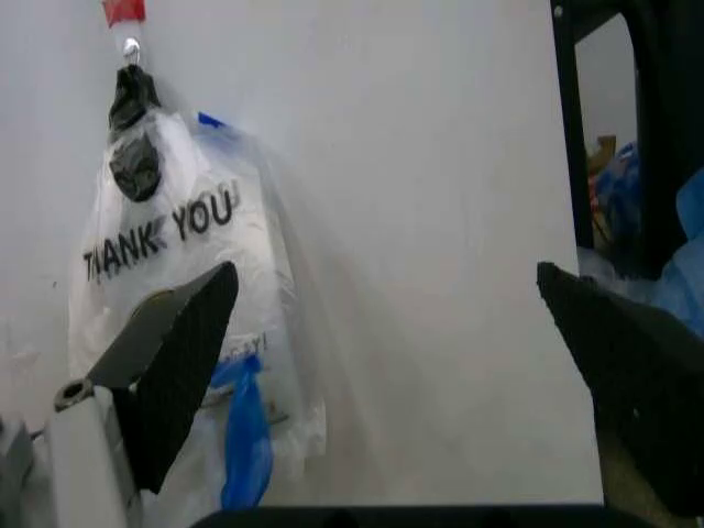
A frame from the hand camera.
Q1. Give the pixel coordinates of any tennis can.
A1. not in view

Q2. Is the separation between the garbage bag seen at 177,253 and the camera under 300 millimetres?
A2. nope

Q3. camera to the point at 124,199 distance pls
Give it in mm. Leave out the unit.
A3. 454

